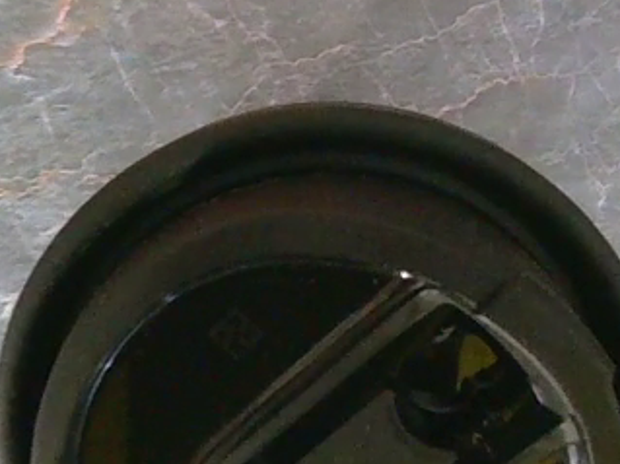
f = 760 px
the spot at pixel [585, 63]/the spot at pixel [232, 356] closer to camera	The spot at pixel [232, 356]
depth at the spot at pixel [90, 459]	85 mm
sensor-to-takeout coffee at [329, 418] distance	82 mm
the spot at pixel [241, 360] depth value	81 mm
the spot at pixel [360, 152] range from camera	86 mm
